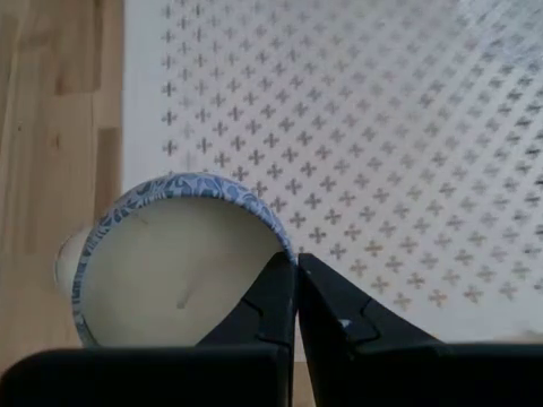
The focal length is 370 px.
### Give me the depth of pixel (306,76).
18.8 cm

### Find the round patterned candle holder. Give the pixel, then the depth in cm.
(173,260), 11.5 cm

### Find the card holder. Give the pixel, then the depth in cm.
I can't tell, because I don't see any card holder.

